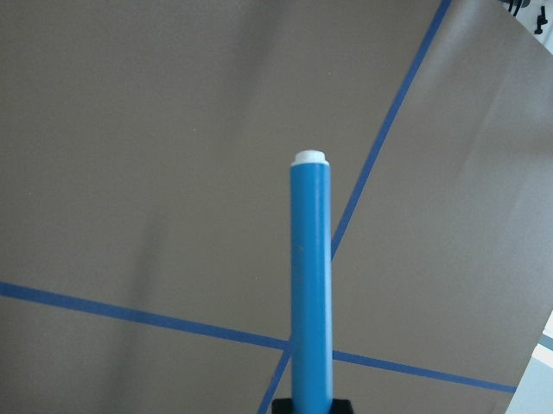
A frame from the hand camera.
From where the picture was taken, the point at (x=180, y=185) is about 12.2 in away.
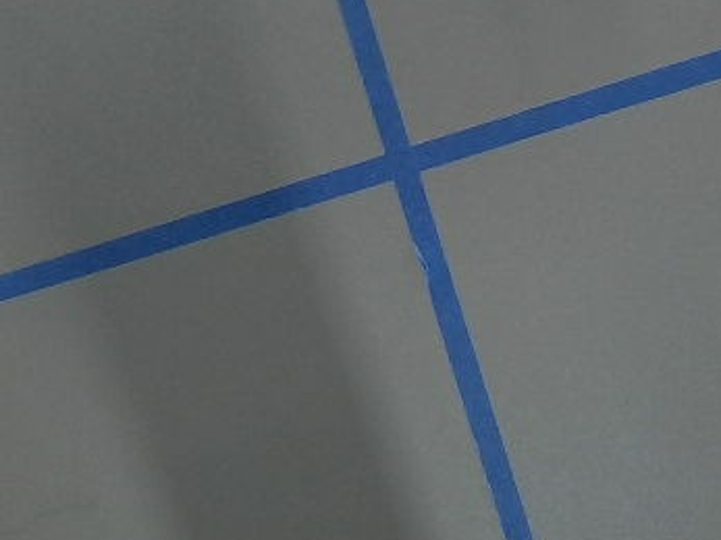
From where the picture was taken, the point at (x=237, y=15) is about 14.0 in away.
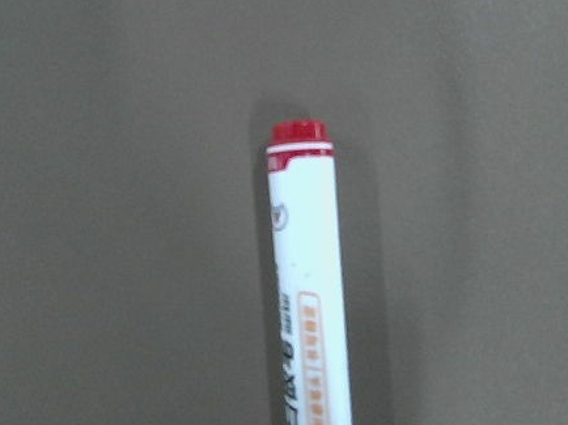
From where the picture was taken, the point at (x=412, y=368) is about 5.9 in away.
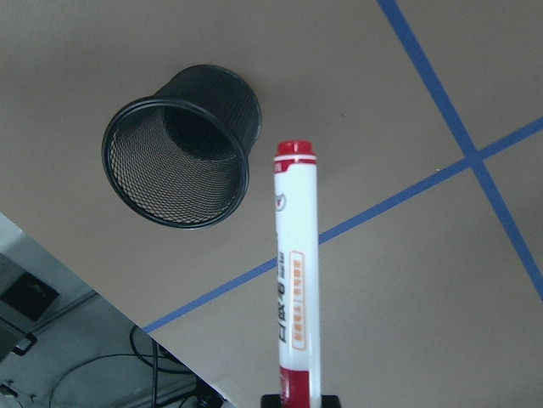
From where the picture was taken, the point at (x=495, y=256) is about 14.4 in away.
